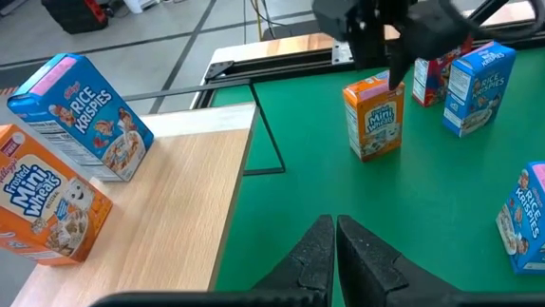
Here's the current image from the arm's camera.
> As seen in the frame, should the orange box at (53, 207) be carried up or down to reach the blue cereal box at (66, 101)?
Up.
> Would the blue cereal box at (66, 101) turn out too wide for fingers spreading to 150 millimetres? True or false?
False.
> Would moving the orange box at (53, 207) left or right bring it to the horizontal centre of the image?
Right.
